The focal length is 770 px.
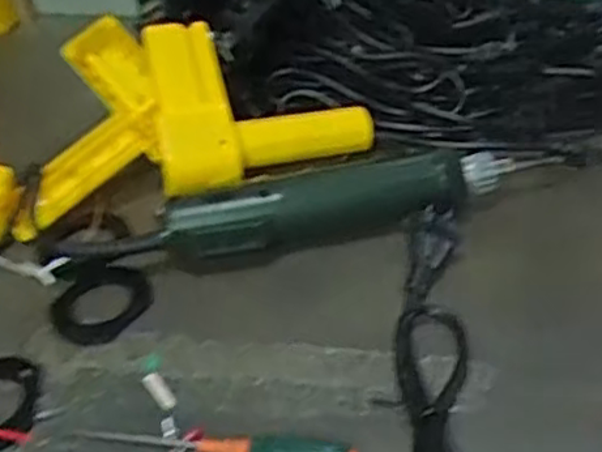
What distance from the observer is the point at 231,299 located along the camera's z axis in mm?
462

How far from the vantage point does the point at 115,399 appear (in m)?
0.40

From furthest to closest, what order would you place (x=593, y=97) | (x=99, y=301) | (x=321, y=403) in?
1. (x=593, y=97)
2. (x=99, y=301)
3. (x=321, y=403)

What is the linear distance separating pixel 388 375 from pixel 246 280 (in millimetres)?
116

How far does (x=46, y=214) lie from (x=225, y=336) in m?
0.16

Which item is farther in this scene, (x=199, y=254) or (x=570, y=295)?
(x=199, y=254)

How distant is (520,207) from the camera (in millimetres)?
486

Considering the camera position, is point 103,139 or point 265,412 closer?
point 265,412

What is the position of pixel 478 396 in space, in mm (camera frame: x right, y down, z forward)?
(89, 86, 382)

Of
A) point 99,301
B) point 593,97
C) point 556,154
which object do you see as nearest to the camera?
point 99,301

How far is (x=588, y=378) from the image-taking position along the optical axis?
38.4 cm

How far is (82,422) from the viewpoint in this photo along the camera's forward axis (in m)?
0.40

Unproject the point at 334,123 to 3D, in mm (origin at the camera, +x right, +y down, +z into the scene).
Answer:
(24, -71, 529)

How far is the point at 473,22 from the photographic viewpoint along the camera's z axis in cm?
60.2

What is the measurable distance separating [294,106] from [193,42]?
0.306 feet

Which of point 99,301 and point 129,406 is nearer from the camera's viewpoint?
point 129,406

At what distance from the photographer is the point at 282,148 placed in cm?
52.4

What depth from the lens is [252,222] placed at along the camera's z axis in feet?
1.53

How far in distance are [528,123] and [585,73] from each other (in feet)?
0.29

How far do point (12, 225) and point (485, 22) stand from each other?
1.241ft

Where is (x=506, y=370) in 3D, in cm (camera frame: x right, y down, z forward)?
(10.6, 7.5, 39.1)

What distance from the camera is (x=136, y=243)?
46.8 centimetres

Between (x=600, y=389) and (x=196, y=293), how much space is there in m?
0.23
